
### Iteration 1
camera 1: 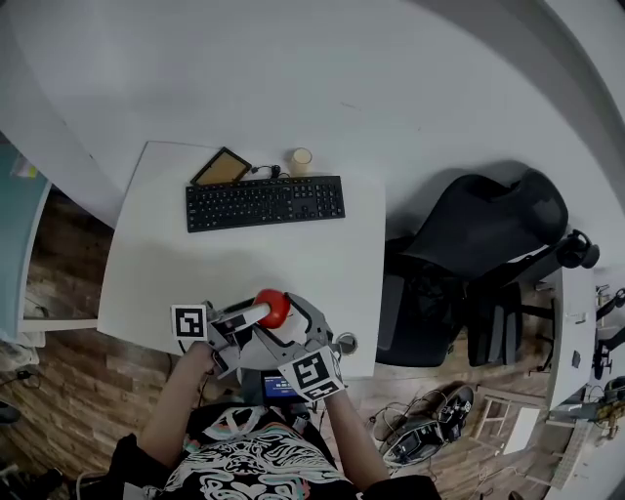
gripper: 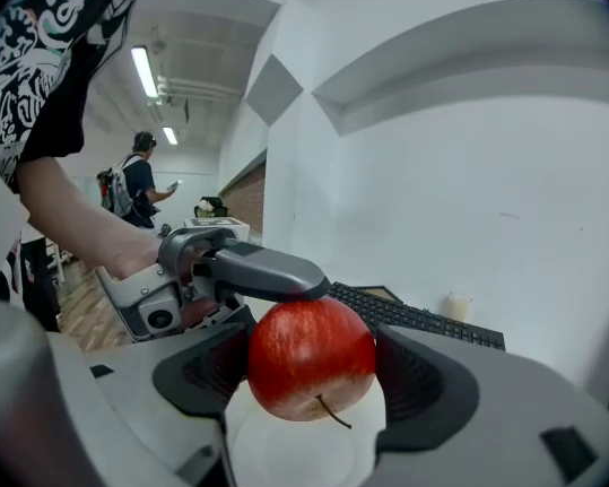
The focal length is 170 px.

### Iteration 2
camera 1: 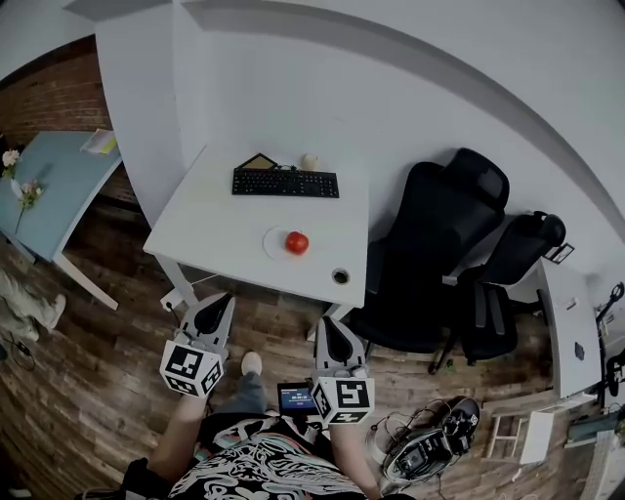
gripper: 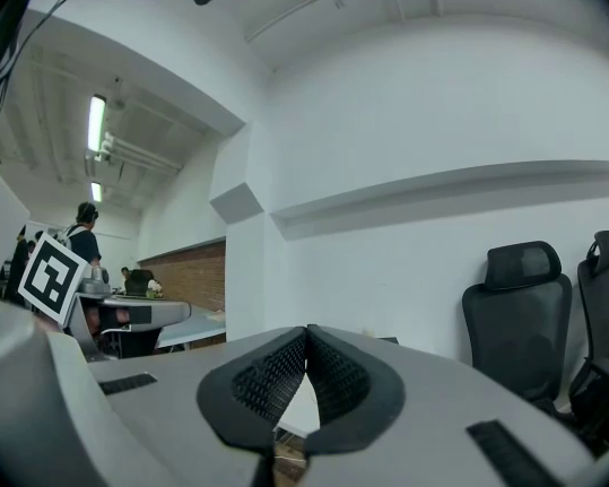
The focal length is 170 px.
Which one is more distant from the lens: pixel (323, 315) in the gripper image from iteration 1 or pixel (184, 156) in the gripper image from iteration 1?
Pixel (184, 156) in the gripper image from iteration 1.
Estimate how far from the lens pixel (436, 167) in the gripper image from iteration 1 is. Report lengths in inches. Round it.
14 in.
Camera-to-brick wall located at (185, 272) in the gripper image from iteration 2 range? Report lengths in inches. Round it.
84 in.
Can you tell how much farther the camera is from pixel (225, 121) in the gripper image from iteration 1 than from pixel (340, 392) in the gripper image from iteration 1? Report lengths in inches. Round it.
139 in.
